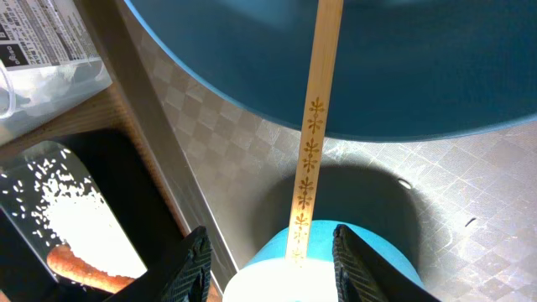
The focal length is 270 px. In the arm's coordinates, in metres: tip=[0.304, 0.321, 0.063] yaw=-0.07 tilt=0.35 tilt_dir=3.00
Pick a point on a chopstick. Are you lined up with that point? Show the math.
Chopstick: pixel (312, 126)
Where the gripper would land: (308, 165)
Gap right in the picture ≈ 0.011 m
Gap up in the picture ≈ 0.042 m
Picture right, in the arm's axes = (cos(yaw), sin(yaw)) = (cos(-0.07), sin(-0.07)) = (0.998, -0.070)
Picture up, in the arm's axes = (-sin(yaw), cos(yaw)) = (0.070, 0.998)
Move = gap right * picture right + gap up * picture up = 0.011 * (0.998, -0.070) + 0.042 * (0.070, 0.998) = (0.014, 0.041) m
Target = tip + move = (0.304, 0.321) + (0.014, 0.041) = (0.318, 0.362) m
Distance to move = sqrt(0.014^2 + 0.041^2) = 0.043 m
Lined up (within 0.02 m)? 0.043 >= 0.02, so no
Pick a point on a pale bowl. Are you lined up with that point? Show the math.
Pale bowl: pixel (324, 238)
Where the gripper would land: (308, 165)
Gap right in the picture ≈ 0.016 m
Gap up in the picture ≈ -0.027 m
Picture right, in the arm's axes = (cos(yaw), sin(yaw)) = (cos(-0.07), sin(-0.07)) = (0.998, -0.070)
Picture up, in the arm's axes = (-sin(yaw), cos(yaw)) = (0.070, 0.998)
Move = gap right * picture right + gap up * picture up = 0.016 * (0.998, -0.070) + (-0.027) * (0.070, 0.998) = (0.014, -0.028) m
Target = tip + move = (0.304, 0.321) + (0.014, -0.028) = (0.318, 0.293) m
Distance to move = sqrt(0.014^2 + (-0.028)^2) = 0.031 m
Lined up (within 0.02 m)? 0.031 >= 0.02, so no
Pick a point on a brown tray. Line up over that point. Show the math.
Brown tray: pixel (156, 113)
Where the gripper would land: (308, 165)
Gap right in the picture ≈ -0.100 m
Gap up in the picture ≈ 0.021 m
Picture right, in the arm's axes = (cos(yaw), sin(yaw)) = (cos(-0.07), sin(-0.07)) = (0.998, -0.070)
Picture up, in the arm's axes = (-sin(yaw), cos(yaw)) = (0.070, 0.998)
Move = gap right * picture right + gap up * picture up = -0.100 * (0.998, -0.070) + 0.021 * (0.070, 0.998) = (-0.098, 0.028) m
Target = tip + move = (0.304, 0.321) + (-0.098, 0.028) = (0.206, 0.349) m
Distance to move = sqrt((-0.098)^2 + 0.028^2) = 0.102 m
Lined up before the move (within 0.02 m)? 0.102 >= 0.02, so no
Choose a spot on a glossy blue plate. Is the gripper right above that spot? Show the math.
Glossy blue plate: pixel (419, 68)
Where the gripper would land: (308, 165)
Gap right in the picture ≈ 0.043 m
Gap up in the picture ≈ 0.057 m
Picture right, in the arm's axes = (cos(yaw), sin(yaw)) = (cos(-0.07), sin(-0.07)) = (0.998, -0.070)
Picture up, in the arm's axes = (-sin(yaw), cos(yaw)) = (0.070, 0.998)
Move = gap right * picture right + gap up * picture up = 0.043 * (0.998, -0.070) + 0.057 * (0.070, 0.998) = (0.047, 0.054) m
Target = tip + move = (0.304, 0.321) + (0.047, 0.054) = (0.351, 0.375) m
Distance to move = sqrt(0.047^2 + 0.054^2) = 0.072 m
Lined up (within 0.02 m)? 0.072 >= 0.02, so no
